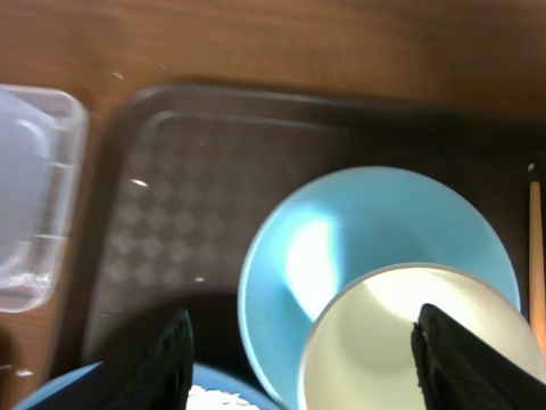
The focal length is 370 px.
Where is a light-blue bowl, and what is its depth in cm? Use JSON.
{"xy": [374, 216], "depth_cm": 20.0}
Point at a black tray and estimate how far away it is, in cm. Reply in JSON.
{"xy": [223, 147], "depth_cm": 22.9}
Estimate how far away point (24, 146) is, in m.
0.241
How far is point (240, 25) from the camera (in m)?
0.244
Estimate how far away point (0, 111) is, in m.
0.248
